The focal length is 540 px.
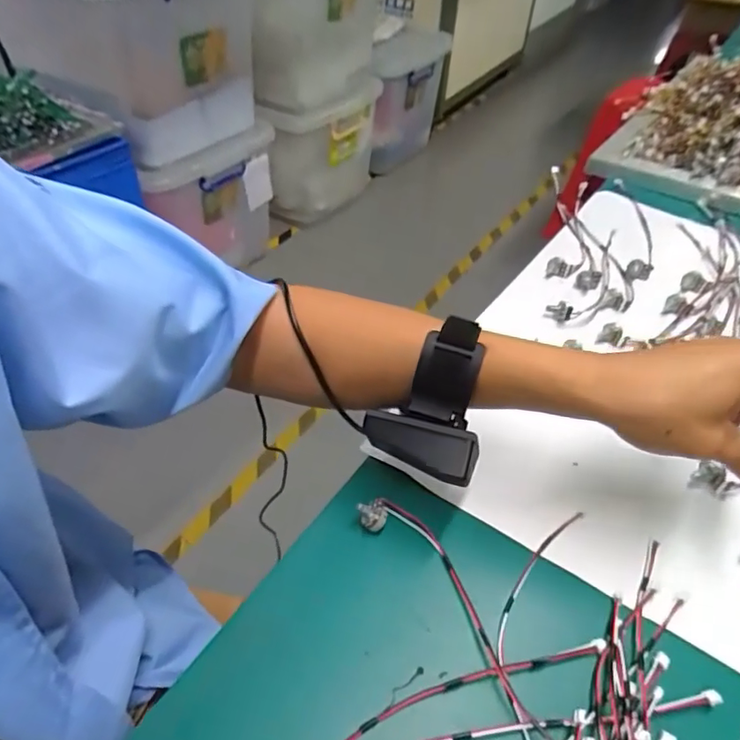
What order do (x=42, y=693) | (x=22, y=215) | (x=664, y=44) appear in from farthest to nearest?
1. (x=664, y=44)
2. (x=42, y=693)
3. (x=22, y=215)

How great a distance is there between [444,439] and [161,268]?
0.186 meters

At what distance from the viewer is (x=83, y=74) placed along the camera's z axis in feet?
4.298

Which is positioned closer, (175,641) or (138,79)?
(175,641)

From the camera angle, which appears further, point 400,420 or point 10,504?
point 400,420

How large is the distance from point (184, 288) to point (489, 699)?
28.0cm

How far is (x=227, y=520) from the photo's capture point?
5.302ft

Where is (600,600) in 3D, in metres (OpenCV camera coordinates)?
(0.141, 0.142, 0.326)

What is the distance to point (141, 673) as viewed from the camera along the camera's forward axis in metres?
0.408

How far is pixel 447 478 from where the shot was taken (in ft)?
1.056

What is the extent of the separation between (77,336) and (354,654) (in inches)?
8.82

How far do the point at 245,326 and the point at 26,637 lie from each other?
20.8cm

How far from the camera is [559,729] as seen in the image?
272 mm

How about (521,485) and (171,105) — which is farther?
(171,105)

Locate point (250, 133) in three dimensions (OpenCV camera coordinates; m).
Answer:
(-0.340, -0.655, 1.577)

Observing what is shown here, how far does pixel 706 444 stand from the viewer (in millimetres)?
292

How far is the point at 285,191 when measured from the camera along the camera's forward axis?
1.909 m

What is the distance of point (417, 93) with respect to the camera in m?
2.168

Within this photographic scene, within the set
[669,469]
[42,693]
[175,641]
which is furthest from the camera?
[175,641]

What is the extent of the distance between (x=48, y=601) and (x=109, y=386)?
137mm

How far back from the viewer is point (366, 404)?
34.9 cm

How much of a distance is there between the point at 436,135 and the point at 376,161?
0.449 meters

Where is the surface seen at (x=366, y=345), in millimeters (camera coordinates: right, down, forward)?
(-3, -14, 345)
